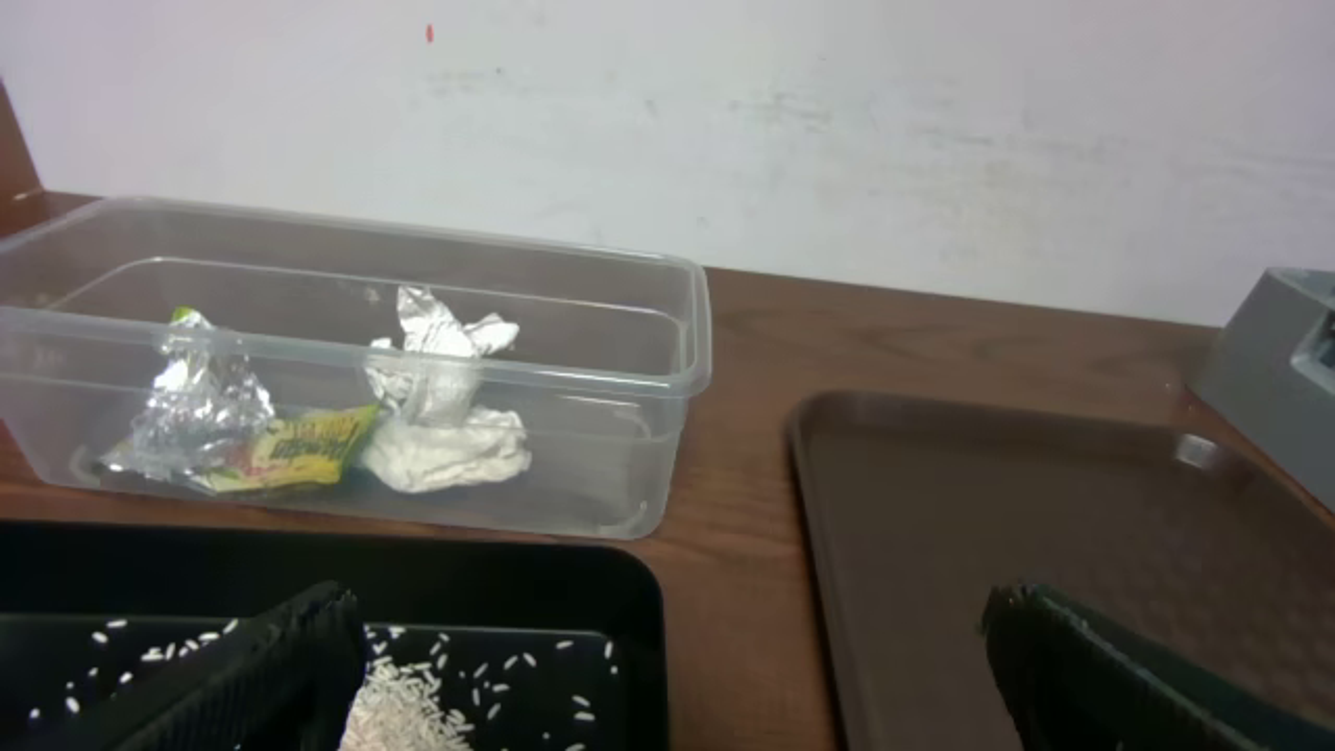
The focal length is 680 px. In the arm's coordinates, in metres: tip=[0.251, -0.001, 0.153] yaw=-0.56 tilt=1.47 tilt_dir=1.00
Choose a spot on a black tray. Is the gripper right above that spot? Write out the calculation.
Black tray: pixel (516, 597)
Going straight down, the gripper lands: below the picture
Offset right in the picture ≈ -0.043 m
Offset up in the picture ≈ 0.121 m
Picture right, in the arm's axes = (cos(yaw), sin(yaw)) = (cos(-0.56), sin(-0.56)) = (0.847, -0.531)
Picture up, in the arm's axes = (-sin(yaw), cos(yaw)) = (0.531, 0.847)
Move = offset right × picture right + offset up × picture up = -0.043 × (0.847, -0.531) + 0.121 × (0.531, 0.847) = (0.028, 0.125) m
Target = tip + move = (0.251, -0.001) + (0.028, 0.125) = (0.279, 0.124) m
Length of the move = √(0.028² + 0.125²) = 0.128 m
Lined up (within 0.02 m)? 0.128 ≥ 0.02, so no
